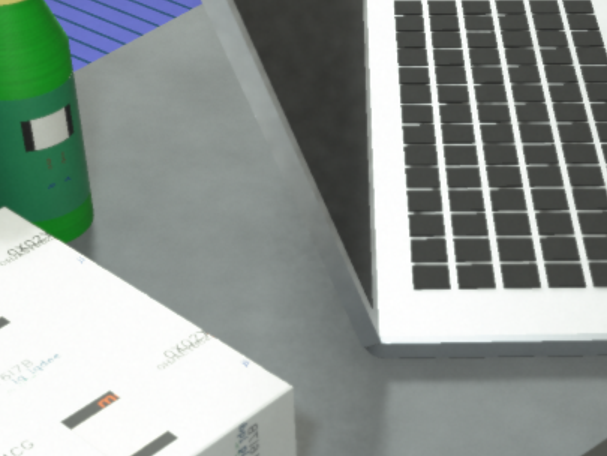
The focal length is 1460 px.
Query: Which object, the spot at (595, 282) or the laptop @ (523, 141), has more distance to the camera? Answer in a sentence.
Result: It would be the laptop @ (523, 141).
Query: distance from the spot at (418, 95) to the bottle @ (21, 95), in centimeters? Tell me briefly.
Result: roughly 21.3 centimetres
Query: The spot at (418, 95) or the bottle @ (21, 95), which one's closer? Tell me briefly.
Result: The bottle @ (21, 95).
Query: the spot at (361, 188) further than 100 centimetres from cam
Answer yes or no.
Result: No.
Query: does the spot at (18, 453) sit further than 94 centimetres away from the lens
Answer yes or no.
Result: No.
